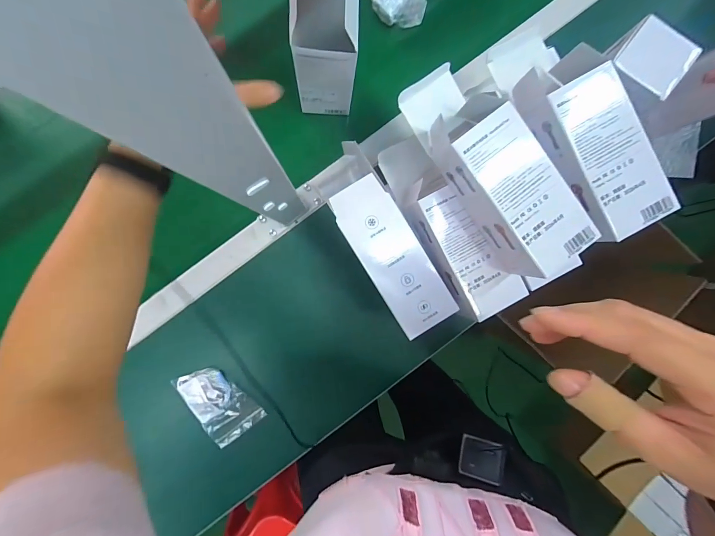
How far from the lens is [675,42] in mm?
366

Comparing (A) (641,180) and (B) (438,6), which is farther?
(B) (438,6)

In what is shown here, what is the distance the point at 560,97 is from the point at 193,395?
0.60 metres

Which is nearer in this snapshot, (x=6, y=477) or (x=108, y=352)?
(x=6, y=477)

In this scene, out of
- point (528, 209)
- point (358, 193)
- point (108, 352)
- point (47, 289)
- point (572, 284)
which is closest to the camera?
point (47, 289)

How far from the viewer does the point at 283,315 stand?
56.0cm

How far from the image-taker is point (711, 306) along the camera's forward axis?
113.3 cm

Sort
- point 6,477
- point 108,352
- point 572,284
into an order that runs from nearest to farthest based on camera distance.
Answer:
point 6,477, point 108,352, point 572,284

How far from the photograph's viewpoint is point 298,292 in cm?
55.7

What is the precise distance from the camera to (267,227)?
1.696 feet

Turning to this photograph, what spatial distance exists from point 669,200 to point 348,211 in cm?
31.9

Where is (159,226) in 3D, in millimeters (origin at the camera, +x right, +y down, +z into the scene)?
(-305, -63, 522)

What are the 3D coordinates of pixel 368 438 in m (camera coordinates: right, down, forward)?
(0.019, 0.294, 0.585)

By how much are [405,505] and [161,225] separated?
500 millimetres

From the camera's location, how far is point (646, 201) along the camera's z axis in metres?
0.33

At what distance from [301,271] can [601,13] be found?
2.035 ft

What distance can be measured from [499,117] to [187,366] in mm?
529

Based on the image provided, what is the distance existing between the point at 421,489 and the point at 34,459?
0.871 feet

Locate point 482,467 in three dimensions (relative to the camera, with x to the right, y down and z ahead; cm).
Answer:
(14.9, 23.8, 40.4)

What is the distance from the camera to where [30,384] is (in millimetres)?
235

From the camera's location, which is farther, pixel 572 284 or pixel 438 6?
pixel 572 284

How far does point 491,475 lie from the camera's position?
0.40 m

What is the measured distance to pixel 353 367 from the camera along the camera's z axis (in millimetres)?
565
